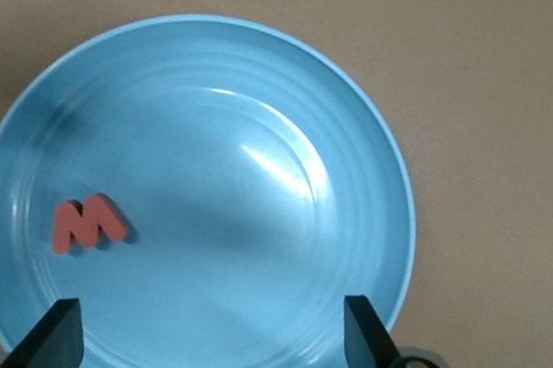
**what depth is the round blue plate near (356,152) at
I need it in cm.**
About 21 cm.

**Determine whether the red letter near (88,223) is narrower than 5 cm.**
Yes.

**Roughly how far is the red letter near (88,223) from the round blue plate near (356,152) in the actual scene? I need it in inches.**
About 5 in.

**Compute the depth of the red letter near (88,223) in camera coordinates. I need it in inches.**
About 8 in.

